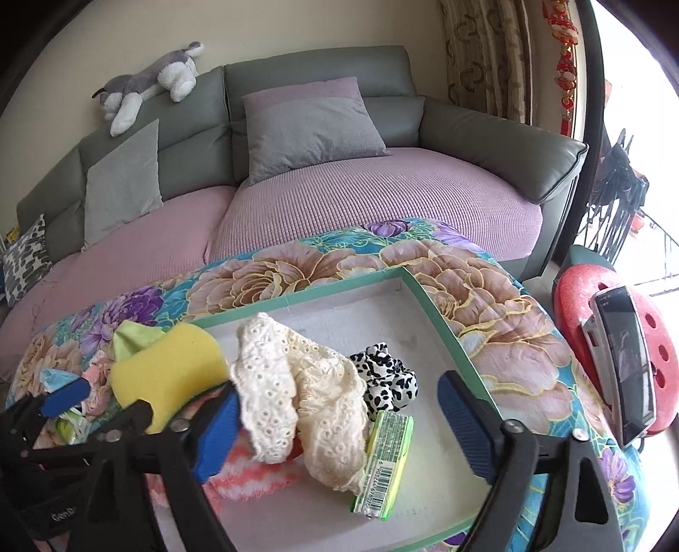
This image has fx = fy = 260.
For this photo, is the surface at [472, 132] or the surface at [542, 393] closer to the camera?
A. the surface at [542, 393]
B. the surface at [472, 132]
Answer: A
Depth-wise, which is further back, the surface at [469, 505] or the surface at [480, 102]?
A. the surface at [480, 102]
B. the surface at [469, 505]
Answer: A
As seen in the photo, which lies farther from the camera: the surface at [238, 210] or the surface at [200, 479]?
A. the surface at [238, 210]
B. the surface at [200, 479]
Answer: A
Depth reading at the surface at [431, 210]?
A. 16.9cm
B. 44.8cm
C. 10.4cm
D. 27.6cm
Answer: B
